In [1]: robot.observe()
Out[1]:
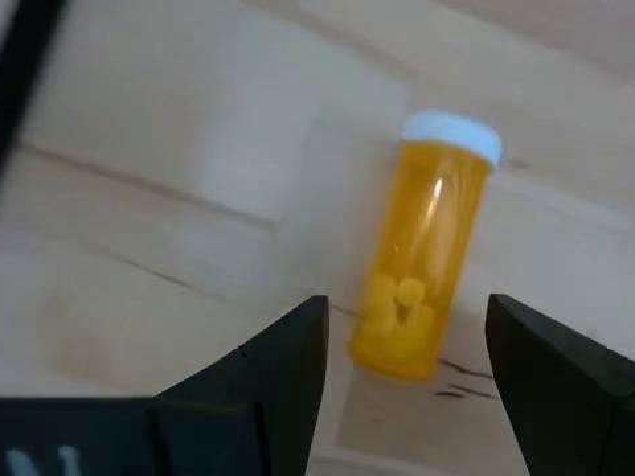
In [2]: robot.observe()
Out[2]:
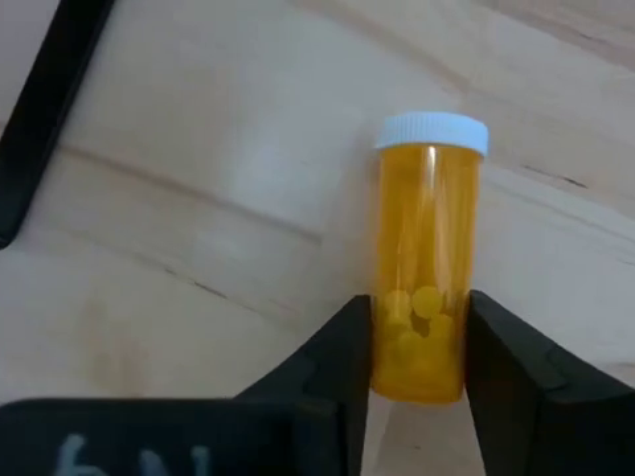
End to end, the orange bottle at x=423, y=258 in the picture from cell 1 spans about 7 centimeters.
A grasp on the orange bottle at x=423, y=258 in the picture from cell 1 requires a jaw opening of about 2 centimeters.
